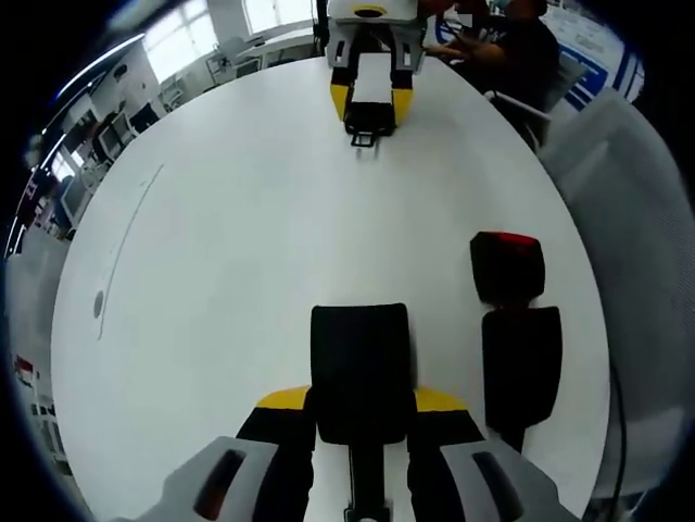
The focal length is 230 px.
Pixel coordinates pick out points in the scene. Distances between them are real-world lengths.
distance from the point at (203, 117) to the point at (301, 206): 395 millimeters.
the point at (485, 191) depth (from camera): 180 millimeters.
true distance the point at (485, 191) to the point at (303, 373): 212 millimeters.
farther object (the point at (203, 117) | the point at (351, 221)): The point at (203, 117).
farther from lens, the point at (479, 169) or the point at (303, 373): The point at (479, 169).
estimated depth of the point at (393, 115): 195 millimeters.
